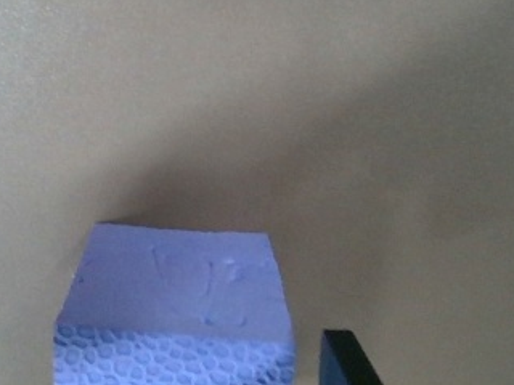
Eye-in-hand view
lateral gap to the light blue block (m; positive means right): 0.010
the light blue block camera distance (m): 0.150
